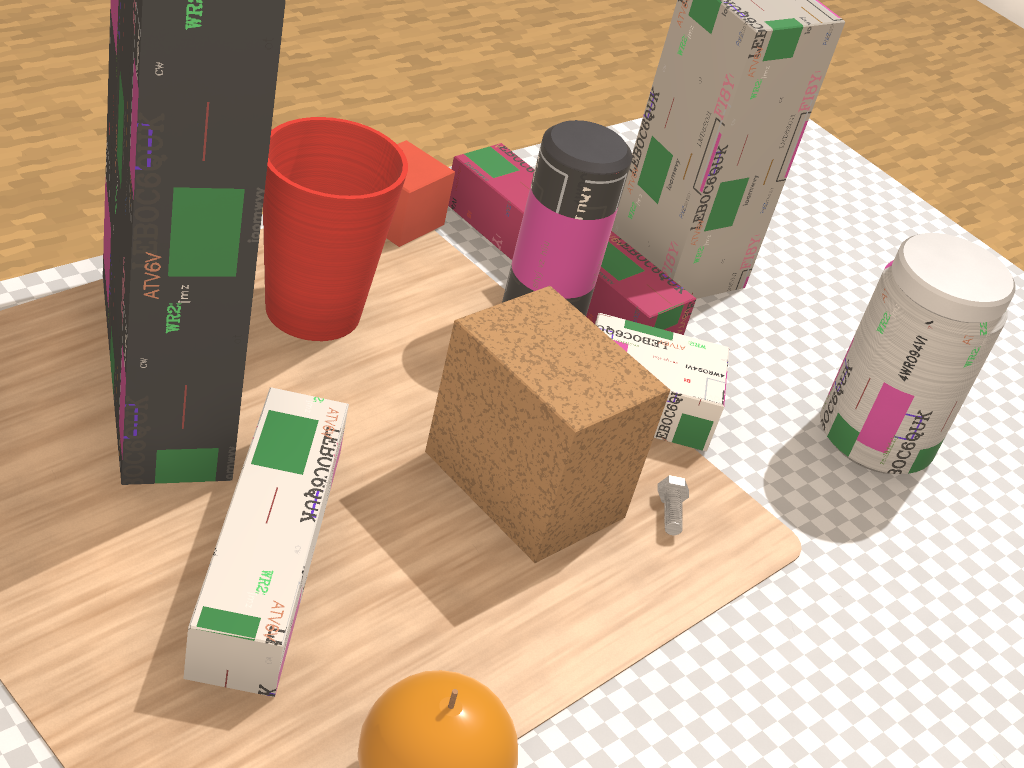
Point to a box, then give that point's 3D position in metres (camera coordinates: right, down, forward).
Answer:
(722, 135), at (0.127, -0.150, 0.896)

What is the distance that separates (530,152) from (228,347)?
431 mm

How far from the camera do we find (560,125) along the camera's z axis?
86.0 cm

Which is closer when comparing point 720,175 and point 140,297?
point 140,297

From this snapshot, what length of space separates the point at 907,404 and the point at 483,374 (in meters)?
0.259

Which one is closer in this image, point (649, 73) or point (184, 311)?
point (184, 311)

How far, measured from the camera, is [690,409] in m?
0.857

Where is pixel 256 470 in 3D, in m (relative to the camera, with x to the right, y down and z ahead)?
(-0.127, 0.043, 0.737)

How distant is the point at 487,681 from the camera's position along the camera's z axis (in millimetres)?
715

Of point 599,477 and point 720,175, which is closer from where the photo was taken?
point 599,477

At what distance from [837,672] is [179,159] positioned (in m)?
0.415

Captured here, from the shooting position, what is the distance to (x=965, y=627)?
0.810m

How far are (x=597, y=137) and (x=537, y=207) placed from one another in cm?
5.3

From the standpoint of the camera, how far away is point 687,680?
742 mm

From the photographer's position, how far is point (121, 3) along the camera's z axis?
2.288ft

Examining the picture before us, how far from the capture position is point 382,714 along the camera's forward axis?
62.4 cm

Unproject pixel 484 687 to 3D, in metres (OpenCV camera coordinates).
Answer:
(-0.012, 0.131, 0.641)

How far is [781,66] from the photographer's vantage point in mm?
883
